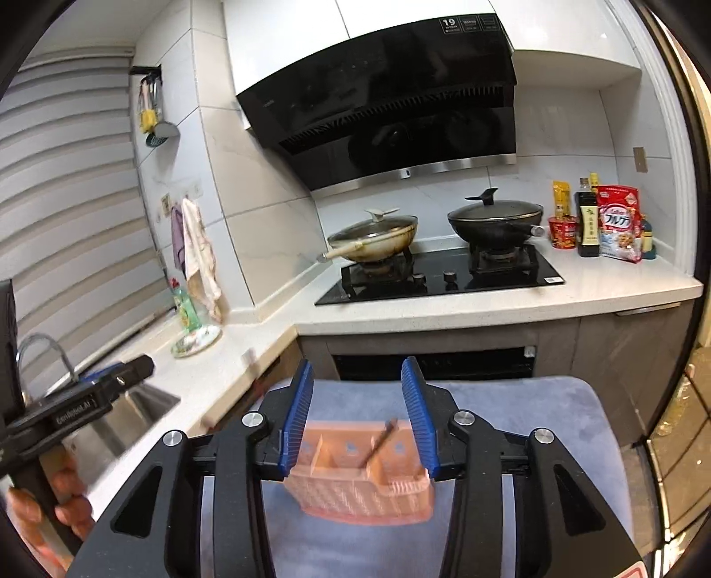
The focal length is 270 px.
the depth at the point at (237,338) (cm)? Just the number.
79.5
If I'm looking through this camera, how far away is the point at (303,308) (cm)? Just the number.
88.7
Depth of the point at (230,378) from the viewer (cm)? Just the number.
58.4
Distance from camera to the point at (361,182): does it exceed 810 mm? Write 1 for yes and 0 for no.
1
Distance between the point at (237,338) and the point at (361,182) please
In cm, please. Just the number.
77.6
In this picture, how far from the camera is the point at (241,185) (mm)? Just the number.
810
